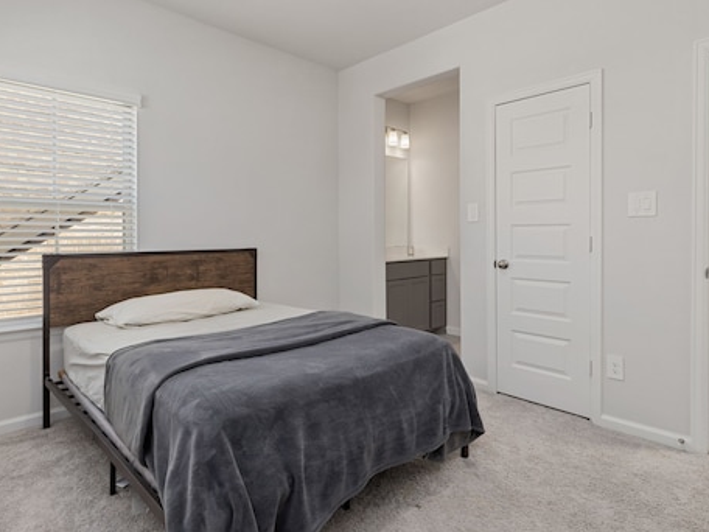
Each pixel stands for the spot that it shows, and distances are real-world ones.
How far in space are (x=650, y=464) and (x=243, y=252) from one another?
114 inches

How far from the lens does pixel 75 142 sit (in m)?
2.79

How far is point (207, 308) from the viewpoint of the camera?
9.14 feet

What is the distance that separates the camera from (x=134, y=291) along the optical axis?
2.99 m

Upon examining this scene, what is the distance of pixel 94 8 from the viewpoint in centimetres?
279

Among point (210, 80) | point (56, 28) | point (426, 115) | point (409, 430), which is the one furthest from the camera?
point (426, 115)

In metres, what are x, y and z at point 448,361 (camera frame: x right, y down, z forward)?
(0.45, 0.45, 2.17)

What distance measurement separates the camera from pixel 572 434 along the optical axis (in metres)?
2.53

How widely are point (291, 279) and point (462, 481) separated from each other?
2.35 metres

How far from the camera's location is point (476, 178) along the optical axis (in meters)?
3.20

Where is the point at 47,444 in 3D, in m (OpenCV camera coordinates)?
(-1.64, 0.94, 2.49)

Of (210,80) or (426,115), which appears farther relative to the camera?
(426,115)

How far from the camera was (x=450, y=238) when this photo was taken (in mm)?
4973

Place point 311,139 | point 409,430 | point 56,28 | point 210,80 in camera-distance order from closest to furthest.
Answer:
point 409,430 < point 56,28 < point 210,80 < point 311,139

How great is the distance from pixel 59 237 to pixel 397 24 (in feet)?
8.93

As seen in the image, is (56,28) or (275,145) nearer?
(56,28)

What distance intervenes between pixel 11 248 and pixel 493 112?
3093 mm

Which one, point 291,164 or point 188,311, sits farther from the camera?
point 291,164

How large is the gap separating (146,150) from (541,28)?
107 inches

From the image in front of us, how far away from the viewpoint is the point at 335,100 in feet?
14.0

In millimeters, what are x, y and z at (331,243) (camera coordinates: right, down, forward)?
(-211, -223, 4294)

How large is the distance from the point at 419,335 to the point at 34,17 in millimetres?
2828

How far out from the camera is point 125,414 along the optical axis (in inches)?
68.0
